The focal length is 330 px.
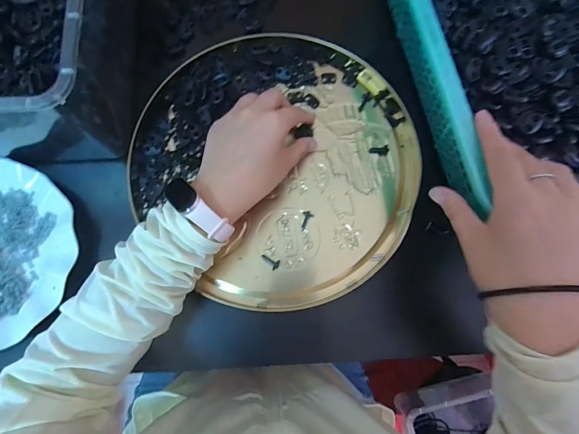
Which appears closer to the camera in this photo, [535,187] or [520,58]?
[535,187]

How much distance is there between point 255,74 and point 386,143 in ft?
0.54

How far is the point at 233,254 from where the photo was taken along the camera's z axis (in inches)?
13.18

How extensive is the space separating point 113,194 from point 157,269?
17.1 centimetres

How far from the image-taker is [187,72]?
370mm

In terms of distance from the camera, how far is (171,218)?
25.6 centimetres

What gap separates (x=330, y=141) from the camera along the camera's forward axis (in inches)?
14.31

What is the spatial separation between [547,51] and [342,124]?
7.44 inches

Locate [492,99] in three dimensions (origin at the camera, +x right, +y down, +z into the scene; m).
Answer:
(0.181, -0.106, 0.307)

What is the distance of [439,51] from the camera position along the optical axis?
0.909 ft

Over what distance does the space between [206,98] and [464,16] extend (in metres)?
0.27

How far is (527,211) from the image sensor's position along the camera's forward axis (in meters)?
0.22

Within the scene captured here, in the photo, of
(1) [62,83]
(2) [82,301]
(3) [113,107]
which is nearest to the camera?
(1) [62,83]

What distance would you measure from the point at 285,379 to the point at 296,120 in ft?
0.95

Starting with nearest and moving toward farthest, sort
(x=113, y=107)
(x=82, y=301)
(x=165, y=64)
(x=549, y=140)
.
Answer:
(x=82, y=301) → (x=549, y=140) → (x=113, y=107) → (x=165, y=64)

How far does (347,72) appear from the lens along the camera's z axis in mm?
385

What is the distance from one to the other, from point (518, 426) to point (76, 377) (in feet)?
1.06

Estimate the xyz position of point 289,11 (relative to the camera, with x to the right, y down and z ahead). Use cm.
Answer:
(-0.1, -25.4, 40.9)

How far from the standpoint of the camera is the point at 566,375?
0.686 ft

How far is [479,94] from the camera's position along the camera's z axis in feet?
1.02

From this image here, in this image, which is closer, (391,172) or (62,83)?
(62,83)

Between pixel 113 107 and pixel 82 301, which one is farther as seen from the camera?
pixel 113 107

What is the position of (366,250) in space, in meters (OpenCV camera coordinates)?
(0.077, 0.034, 0.340)
